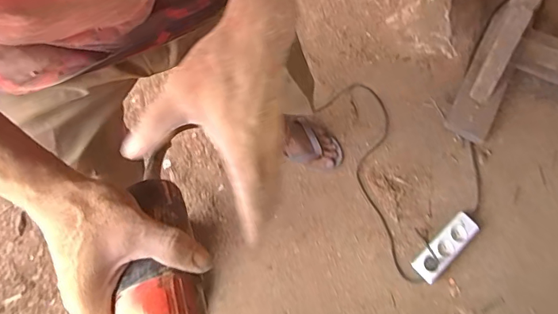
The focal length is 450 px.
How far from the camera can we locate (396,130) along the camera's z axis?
1212 mm

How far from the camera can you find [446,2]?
121.8cm

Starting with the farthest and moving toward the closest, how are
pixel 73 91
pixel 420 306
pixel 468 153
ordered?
pixel 468 153 > pixel 420 306 > pixel 73 91

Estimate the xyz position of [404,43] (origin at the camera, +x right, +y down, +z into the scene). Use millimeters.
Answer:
(371, -335, 1291)

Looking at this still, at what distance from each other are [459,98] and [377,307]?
608mm

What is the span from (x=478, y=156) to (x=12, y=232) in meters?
1.203

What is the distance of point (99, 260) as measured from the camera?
32.0 centimetres

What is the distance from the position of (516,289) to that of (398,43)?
2.419 feet

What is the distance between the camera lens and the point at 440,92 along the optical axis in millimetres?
1251

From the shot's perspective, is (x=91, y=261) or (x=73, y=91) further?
(x=73, y=91)

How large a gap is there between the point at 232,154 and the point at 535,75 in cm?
115.6

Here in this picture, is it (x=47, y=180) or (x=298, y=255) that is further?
(x=298, y=255)

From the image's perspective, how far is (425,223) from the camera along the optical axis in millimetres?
1127

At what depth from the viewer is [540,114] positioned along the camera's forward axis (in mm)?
1213

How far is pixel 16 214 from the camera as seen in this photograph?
3.792 feet

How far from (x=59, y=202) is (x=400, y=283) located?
3.059 ft

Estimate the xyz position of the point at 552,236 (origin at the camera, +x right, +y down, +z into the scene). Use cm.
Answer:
(70.5, 20.6, 111.6)

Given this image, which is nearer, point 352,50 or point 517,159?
point 517,159

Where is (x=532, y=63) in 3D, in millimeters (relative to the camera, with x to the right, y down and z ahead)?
(729, -268, 1231)

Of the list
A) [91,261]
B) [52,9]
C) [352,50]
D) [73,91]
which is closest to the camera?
[52,9]

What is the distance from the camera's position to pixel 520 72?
1219mm

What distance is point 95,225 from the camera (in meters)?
0.323

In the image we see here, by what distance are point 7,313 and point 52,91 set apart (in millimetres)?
806
